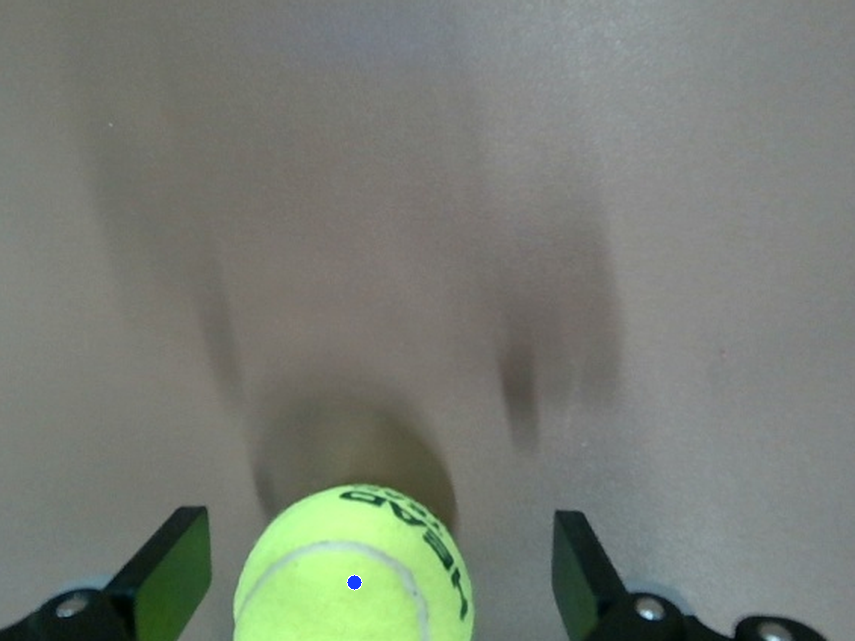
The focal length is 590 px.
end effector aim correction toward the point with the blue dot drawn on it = left 0.006 m and down 0.001 m
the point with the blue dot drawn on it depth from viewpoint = 0.136 m
